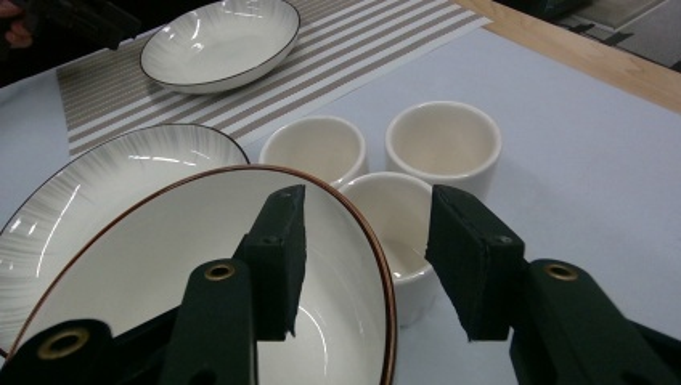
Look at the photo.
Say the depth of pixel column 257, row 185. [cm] about 12.7cm
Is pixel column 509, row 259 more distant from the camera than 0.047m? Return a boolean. true
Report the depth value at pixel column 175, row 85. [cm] about 34.0cm
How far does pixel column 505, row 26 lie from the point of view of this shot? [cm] about 41.0cm
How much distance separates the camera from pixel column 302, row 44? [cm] about 40.8cm
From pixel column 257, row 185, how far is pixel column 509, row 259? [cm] about 8.8cm
